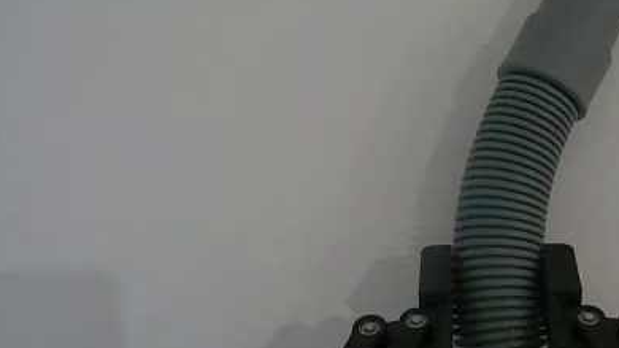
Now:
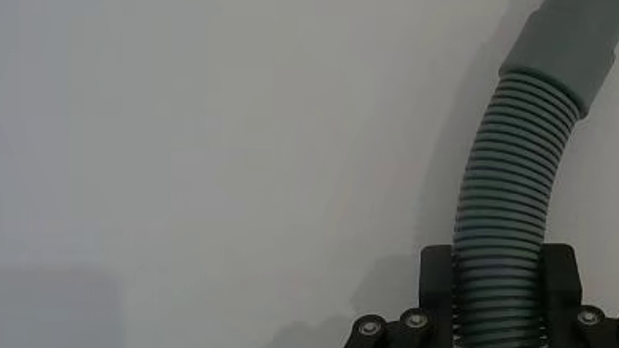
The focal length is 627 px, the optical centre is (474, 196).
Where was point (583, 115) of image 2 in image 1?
[581, 115]
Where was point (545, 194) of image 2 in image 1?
[544, 193]
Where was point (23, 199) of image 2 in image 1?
[20, 200]
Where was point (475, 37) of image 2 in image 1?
[473, 38]
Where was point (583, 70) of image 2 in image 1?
[581, 71]
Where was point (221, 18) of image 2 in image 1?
[220, 19]
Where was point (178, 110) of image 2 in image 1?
[177, 111]
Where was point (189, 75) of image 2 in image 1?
[188, 76]
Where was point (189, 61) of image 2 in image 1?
[188, 62]
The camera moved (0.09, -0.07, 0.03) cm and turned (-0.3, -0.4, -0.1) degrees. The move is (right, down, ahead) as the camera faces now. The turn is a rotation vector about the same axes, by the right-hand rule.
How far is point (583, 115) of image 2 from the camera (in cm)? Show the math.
Same point in image 1: (581, 115)
Lens distortion: small
Corrected for the turn = (581, 115) rotated by (0.3, 0.4, 0.1) degrees = (586, 112)
Parallax in x = 586 - 583 = 3 px, too small to triangulate
Estimated depth ≈ 15.8 cm
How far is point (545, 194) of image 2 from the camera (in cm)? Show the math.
Same point in image 1: (544, 193)
Lens distortion: small
Corrected for the turn = (544, 193) rotated by (0.3, 0.4, 0.1) degrees = (548, 190)
Parallax in y = 190 - 194 = -4 px, too small to triangulate
Estimated depth ≈ 15.9 cm
